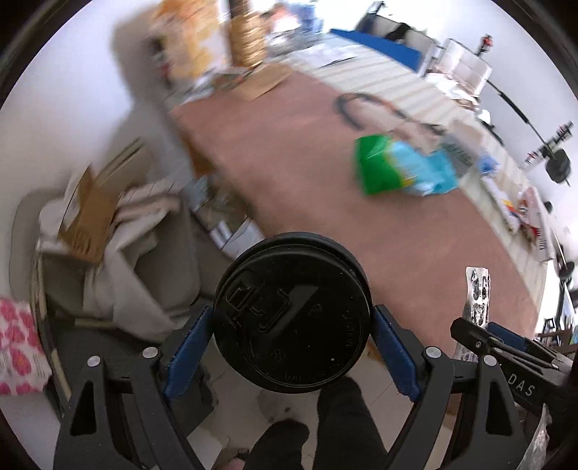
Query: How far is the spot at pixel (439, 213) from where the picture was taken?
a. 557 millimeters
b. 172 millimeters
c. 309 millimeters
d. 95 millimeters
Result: c
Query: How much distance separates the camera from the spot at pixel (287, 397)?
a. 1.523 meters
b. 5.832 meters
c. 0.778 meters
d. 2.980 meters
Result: c
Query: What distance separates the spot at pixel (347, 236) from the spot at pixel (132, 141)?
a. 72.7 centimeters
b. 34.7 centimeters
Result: a
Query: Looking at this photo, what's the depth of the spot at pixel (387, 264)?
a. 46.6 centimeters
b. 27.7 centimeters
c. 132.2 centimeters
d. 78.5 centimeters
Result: b
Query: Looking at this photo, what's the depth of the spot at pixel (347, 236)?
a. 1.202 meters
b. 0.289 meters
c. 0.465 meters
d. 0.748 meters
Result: b
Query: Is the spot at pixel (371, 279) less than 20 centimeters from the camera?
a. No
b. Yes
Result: a
